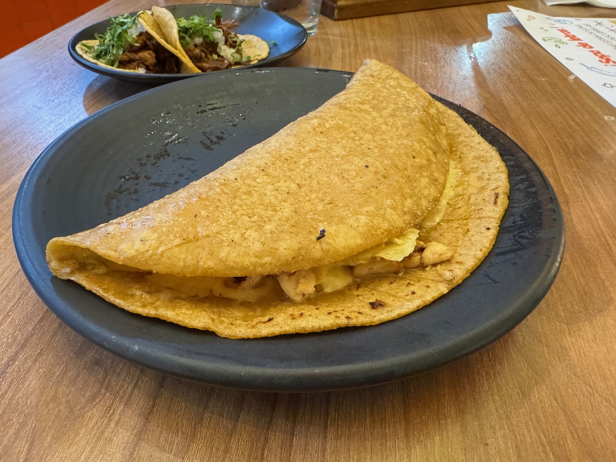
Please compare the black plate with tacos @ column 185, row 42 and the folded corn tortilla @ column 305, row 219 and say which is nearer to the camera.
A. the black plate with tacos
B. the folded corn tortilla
B
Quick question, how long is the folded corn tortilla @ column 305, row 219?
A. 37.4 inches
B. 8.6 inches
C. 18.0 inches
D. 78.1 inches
B
